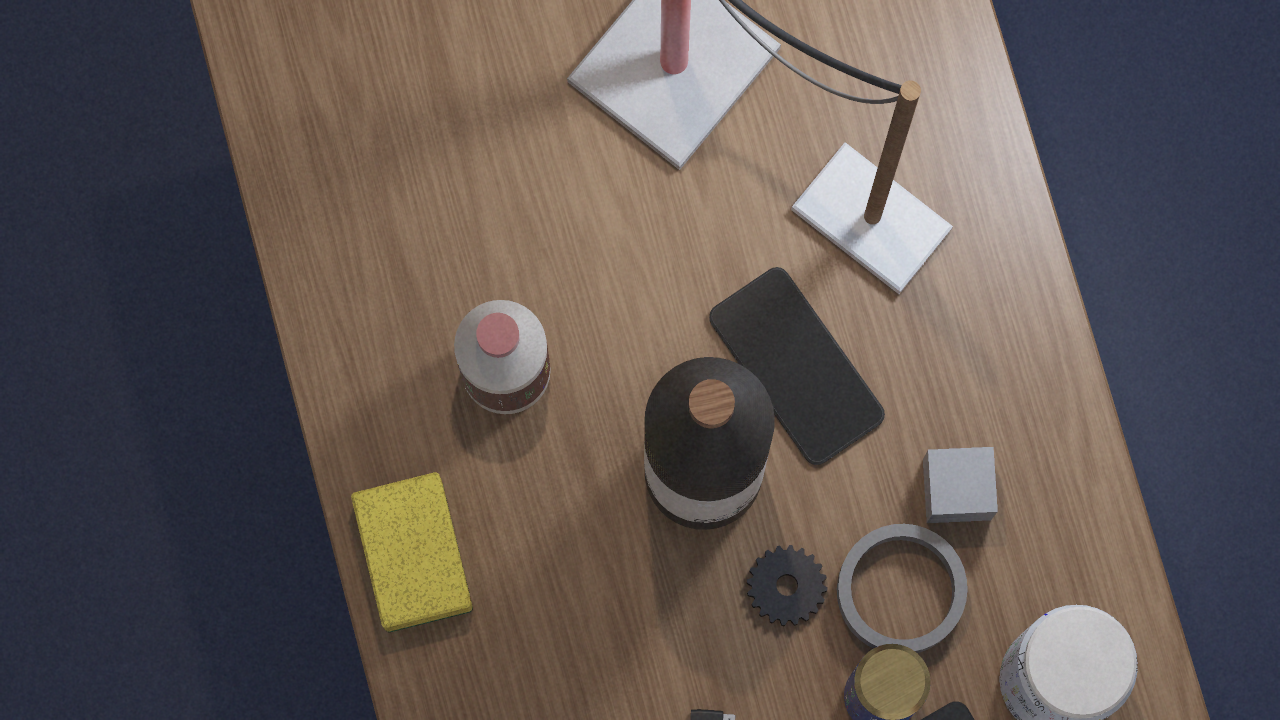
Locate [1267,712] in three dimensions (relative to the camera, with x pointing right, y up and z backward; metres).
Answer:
(0.611, -0.343, -3.318)

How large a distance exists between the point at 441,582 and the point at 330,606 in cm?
87.9

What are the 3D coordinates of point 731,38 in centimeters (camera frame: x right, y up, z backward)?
(6.9, 24.3, -257.3)

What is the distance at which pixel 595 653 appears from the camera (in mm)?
2506

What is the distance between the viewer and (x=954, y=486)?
2479 mm

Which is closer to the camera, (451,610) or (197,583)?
(451,610)

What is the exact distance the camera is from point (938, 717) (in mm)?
2489

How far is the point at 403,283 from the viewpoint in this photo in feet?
8.382

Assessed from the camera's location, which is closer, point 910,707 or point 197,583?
point 910,707

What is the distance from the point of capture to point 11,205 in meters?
3.409

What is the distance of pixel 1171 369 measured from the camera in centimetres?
337.8

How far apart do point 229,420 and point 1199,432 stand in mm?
958

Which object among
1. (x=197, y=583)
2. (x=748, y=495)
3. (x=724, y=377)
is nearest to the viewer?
(x=724, y=377)

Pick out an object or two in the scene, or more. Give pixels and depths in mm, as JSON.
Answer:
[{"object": "sponge", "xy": [411, 552], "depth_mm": 2481}]

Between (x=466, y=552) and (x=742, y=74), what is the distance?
0.415 meters

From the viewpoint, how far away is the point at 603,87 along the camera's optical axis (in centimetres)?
256.6

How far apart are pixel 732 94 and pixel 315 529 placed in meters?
0.950

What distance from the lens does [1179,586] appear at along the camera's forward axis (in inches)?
131.50
